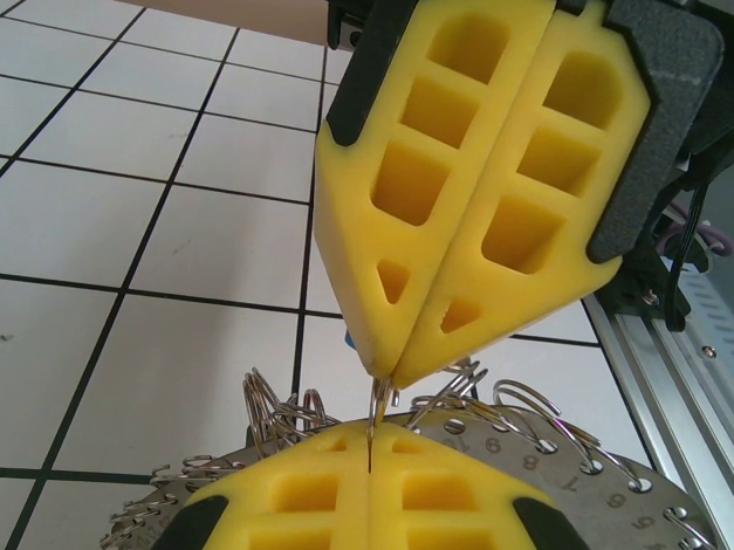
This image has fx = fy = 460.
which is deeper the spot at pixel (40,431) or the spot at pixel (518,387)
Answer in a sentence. Of the spot at pixel (40,431) and the spot at pixel (518,387), the more distant from the viewpoint is the spot at pixel (518,387).
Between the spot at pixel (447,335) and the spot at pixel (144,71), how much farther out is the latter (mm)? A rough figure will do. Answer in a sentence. Taking the spot at pixel (447,335) as the reference, the spot at pixel (144,71) is farther away by 343 mm.
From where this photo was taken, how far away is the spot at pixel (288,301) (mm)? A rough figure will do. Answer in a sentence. The camera is separated from the spot at pixel (288,301) by 276 mm.
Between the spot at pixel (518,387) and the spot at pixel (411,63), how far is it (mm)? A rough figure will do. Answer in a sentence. The distance from the spot at pixel (411,63) to the spot at pixel (518,387) is 230 mm.
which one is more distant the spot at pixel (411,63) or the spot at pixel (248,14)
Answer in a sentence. For the spot at pixel (411,63) versus the spot at pixel (248,14), the deeper object is the spot at pixel (248,14).
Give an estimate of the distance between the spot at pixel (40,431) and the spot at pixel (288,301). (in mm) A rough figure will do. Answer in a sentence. The Euclidean distance from the spot at pixel (40,431) to the spot at pixel (288,301) measures 134 mm.
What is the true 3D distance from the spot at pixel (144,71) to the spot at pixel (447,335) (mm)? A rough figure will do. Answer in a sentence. The distance separating the spot at pixel (144,71) and the spot at pixel (447,335) is roughly 447 mm.
